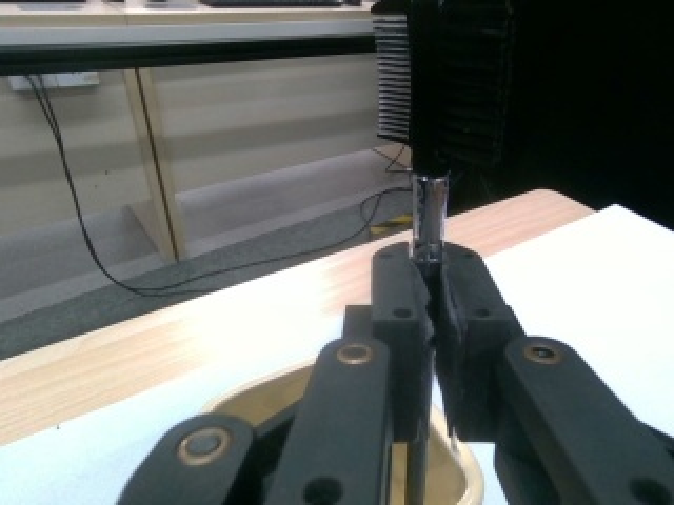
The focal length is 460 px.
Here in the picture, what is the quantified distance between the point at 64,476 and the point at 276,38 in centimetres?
88.1

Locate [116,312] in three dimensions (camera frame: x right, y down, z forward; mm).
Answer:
(-623, 171, 1355)

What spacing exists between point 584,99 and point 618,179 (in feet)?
0.706

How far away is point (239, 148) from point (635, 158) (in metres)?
1.090

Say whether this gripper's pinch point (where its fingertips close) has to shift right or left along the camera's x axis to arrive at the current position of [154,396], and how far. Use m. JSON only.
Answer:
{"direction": "left", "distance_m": 0.136}

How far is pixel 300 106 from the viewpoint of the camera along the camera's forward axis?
1.486m

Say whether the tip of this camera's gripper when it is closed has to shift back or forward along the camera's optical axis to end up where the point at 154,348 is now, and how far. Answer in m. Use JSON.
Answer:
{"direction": "forward", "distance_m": 0.248}

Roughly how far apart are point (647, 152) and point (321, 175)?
3.830 feet

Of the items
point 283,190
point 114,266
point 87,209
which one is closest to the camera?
point 87,209

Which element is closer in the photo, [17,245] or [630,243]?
[630,243]

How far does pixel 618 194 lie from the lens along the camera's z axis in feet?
3.468

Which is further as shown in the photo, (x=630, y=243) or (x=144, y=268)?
(x=144, y=268)

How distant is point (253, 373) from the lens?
0.317m

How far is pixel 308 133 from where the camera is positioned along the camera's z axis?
1556mm

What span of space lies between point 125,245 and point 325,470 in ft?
5.130

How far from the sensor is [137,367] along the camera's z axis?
343 mm

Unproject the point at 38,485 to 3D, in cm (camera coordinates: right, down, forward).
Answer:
(-15.7, 12.3, 25.5)

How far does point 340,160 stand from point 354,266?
148.8 centimetres

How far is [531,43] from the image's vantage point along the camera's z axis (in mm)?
1163

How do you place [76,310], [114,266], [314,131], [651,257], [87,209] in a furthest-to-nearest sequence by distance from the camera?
[314,131] → [114,266] → [76,310] → [87,209] → [651,257]

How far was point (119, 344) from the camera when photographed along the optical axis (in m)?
0.365

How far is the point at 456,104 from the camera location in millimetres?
83

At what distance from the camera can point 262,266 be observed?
5.117 ft

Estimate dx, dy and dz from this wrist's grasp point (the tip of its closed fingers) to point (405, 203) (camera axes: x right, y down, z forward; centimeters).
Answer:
(28.1, -22.3, 186.5)

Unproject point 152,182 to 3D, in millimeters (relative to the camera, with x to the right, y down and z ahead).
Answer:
(-515, -199, 1331)

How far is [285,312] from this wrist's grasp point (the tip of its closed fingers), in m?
0.297
